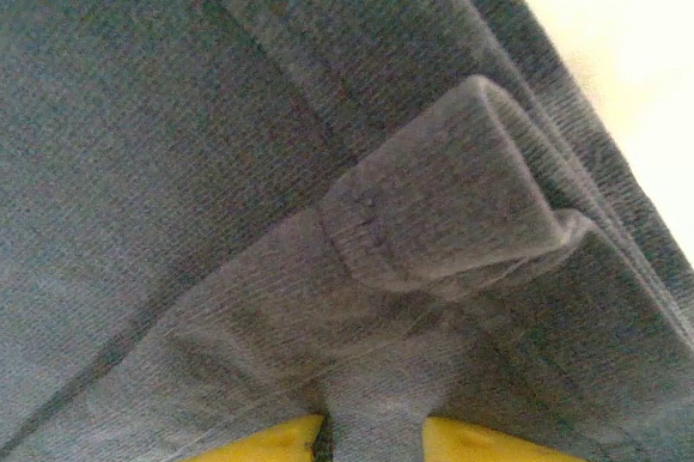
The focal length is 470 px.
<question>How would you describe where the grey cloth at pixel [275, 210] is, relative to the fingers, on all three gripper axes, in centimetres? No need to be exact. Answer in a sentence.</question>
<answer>In the tool frame, the grey cloth at pixel [275, 210] is offset from the fingertips by 2 cm left, 5 cm up and 0 cm back.</answer>
